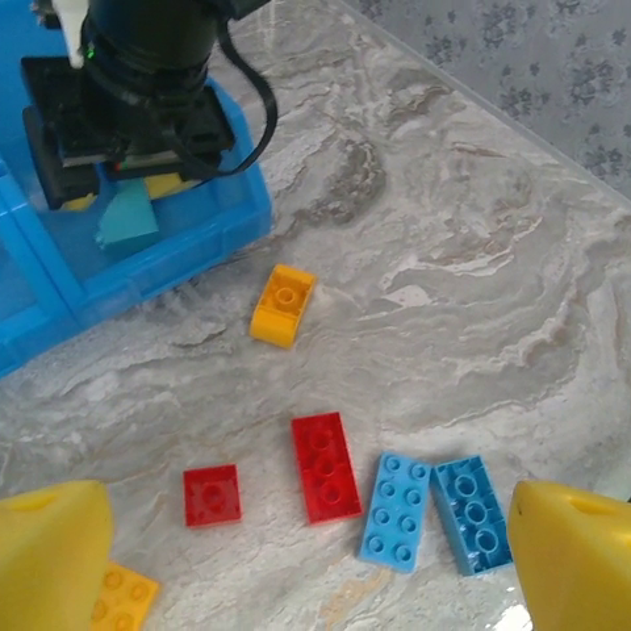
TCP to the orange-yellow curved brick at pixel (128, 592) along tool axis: 11.2 centimeters
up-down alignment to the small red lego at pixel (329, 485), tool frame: Down 15.3 centimeters
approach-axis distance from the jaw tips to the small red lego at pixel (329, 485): 16.6 centimeters
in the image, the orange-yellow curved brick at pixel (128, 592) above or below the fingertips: Below
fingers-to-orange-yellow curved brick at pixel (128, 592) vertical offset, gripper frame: Down 17.8 centimeters
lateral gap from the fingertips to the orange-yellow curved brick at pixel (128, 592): Left 9.5 centimeters
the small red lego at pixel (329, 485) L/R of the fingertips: Right
